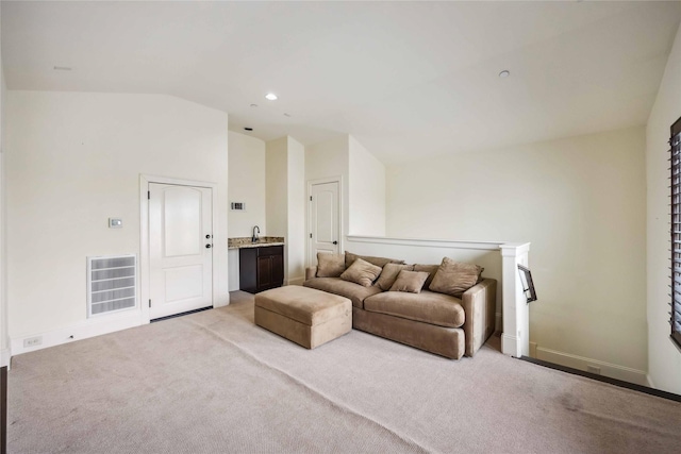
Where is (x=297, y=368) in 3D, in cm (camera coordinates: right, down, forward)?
(-39, 127, 254)

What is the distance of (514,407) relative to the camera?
2006mm

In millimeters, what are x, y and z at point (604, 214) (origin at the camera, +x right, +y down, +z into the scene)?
(3435, -166, 3676)

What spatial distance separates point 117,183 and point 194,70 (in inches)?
65.5

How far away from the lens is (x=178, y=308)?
4.02 meters

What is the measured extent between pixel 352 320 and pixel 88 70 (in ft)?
12.6

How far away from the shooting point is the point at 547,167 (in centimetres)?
408

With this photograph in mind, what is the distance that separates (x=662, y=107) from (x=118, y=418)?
5.20 metres

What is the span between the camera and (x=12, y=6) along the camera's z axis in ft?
6.39

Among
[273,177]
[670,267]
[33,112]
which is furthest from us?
[273,177]

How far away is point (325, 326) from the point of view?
9.95 ft

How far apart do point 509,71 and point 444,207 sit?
8.39 feet

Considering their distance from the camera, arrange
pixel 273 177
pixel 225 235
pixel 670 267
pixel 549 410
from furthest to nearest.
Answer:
pixel 273 177 > pixel 225 235 > pixel 670 267 > pixel 549 410

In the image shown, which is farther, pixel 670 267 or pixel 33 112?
pixel 33 112

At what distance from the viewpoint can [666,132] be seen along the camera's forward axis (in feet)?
8.29

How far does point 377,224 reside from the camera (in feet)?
18.6

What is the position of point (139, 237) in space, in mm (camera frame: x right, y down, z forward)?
(-2571, 136, 3627)

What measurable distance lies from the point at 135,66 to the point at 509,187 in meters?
5.07

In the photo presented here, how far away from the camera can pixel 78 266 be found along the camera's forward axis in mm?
3201

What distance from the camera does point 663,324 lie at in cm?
270

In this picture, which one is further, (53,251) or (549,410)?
(53,251)

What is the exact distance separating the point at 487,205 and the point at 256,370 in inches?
162
